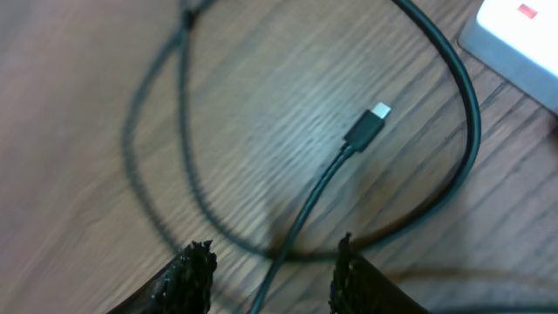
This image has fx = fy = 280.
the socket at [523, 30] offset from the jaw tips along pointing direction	5 centimetres
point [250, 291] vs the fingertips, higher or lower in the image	lower
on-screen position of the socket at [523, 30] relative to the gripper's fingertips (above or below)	above
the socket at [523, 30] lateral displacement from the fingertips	10 centimetres right
